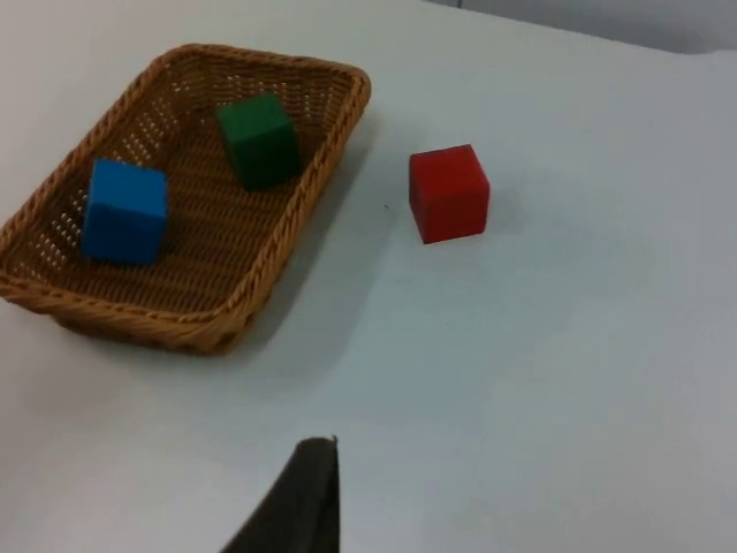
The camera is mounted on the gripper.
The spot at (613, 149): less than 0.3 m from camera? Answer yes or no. No
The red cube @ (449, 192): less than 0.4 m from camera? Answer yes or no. No
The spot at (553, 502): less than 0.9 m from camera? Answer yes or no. Yes
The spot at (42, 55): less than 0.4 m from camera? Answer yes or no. No
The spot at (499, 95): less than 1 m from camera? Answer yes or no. Yes
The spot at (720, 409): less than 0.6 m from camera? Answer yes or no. Yes
